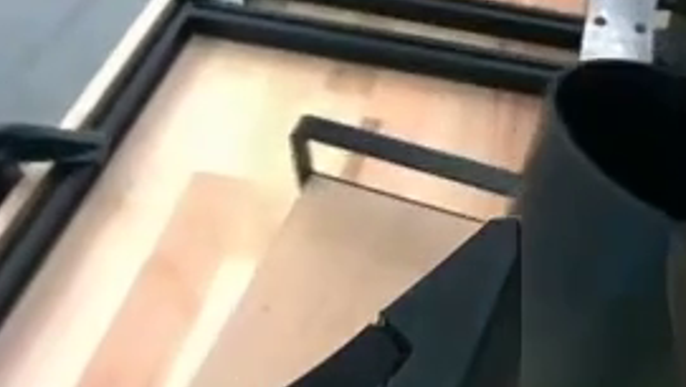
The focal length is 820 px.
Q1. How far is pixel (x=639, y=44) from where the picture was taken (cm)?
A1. approximately 56 centimeters

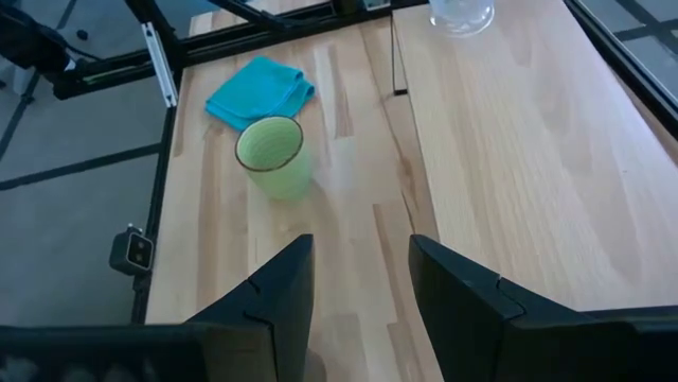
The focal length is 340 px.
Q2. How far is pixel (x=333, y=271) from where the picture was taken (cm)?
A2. approximately 44 centimeters

